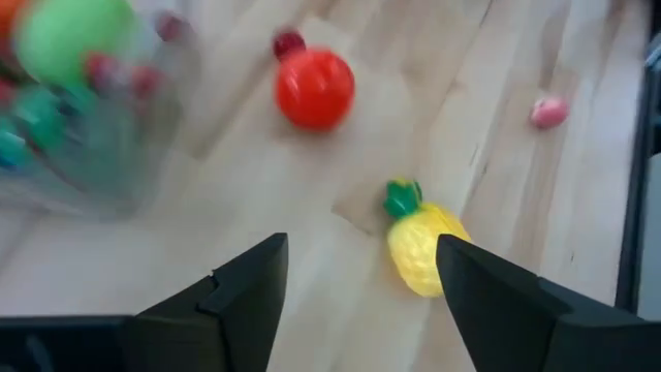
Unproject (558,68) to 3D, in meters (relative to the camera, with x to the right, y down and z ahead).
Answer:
(0.220, -0.118, 0.324)

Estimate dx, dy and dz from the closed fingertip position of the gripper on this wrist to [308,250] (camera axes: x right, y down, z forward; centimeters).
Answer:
(-2.6, 2.0, 10.7)

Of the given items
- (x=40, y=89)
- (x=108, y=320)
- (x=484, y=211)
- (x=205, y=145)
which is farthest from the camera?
(x=484, y=211)

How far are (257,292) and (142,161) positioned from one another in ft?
0.576

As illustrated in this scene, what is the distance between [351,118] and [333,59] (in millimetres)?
52

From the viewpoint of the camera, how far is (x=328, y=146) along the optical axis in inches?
9.55

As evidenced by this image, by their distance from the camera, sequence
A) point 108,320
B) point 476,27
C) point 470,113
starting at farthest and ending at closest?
point 476,27 → point 470,113 → point 108,320

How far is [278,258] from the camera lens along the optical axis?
0.295 feet

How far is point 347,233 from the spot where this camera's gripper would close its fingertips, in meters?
0.117

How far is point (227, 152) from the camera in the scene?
22.4 centimetres

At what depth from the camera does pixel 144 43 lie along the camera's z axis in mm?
210

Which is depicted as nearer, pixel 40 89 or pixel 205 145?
pixel 40 89

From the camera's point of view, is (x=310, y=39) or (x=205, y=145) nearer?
(x=205, y=145)

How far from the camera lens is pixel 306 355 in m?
0.198

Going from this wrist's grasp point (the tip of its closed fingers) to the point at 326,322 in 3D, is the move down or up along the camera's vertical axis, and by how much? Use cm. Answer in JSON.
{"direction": "down", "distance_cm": 6.3}

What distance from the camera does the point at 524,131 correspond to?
0.949 ft

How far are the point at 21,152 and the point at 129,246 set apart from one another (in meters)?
0.074

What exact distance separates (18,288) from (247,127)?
0.155 meters

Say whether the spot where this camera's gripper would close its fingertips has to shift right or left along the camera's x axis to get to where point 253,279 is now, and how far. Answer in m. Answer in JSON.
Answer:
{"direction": "left", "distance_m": 0.027}

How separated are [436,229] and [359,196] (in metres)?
0.061

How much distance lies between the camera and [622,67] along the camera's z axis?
347 mm

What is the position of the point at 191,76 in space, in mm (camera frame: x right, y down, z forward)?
(-100, -79, 235)

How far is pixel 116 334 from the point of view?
3.4cm

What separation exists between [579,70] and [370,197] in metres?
0.270

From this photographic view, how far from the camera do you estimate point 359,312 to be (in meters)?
0.212

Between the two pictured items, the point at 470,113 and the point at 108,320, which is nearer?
the point at 108,320

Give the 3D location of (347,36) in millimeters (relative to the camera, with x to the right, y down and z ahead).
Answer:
(12, -127, 276)
